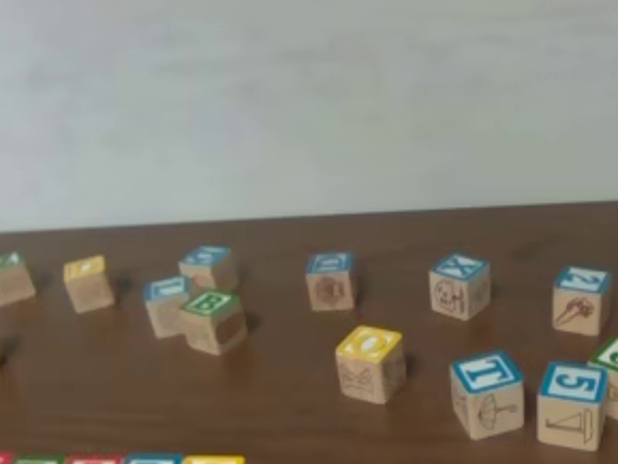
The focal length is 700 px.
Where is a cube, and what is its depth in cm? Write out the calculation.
Location: (484, 385)
Edge pixels: (478, 355), (497, 432)
Apparent size = √((497 − 478)² + (432 − 355)²) = 79 px
Physical size ≈ 4.1 cm
Distance from the camera = focal length × physical size / apparent size = 700 × 4.1 / 79 = 36.3 cm
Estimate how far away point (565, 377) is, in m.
0.347
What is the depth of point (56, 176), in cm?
66.0
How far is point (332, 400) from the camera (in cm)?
40.4
